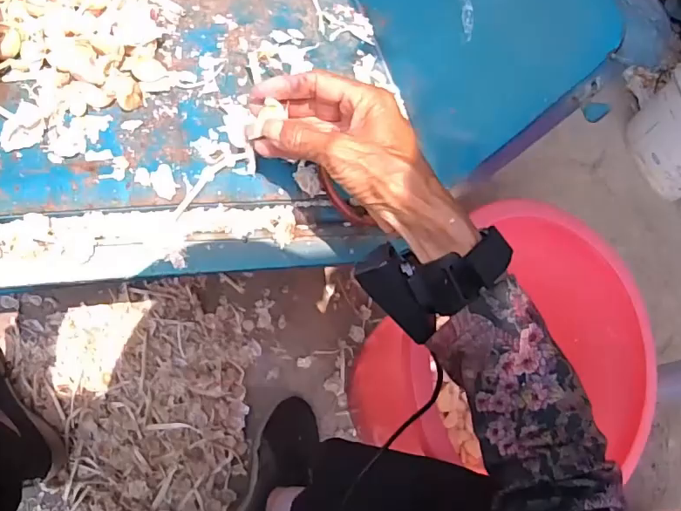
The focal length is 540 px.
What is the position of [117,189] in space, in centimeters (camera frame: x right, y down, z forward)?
(-15.7, -4.9, 35.9)

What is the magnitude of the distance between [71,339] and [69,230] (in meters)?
0.356

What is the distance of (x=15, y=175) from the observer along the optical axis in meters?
0.325

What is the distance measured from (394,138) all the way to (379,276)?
9.1 cm

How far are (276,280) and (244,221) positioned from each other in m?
0.415

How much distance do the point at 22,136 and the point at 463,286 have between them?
0.323 meters

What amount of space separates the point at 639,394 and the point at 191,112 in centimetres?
57.4

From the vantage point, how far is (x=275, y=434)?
0.693m

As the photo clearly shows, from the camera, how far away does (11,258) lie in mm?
318

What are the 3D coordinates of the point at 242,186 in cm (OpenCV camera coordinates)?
(-7.4, -5.3, 40.3)

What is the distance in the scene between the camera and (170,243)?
377 millimetres

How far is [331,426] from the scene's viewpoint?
2.505 feet

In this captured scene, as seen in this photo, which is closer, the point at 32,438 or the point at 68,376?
the point at 32,438

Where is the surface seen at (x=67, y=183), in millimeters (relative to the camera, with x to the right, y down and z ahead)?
(-190, -54, 342)

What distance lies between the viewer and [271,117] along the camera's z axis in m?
0.349

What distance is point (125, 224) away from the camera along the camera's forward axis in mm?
360

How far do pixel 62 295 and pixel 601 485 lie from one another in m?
0.656

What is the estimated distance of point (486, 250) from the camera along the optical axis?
0.312 m

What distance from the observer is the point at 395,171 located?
0.309 m
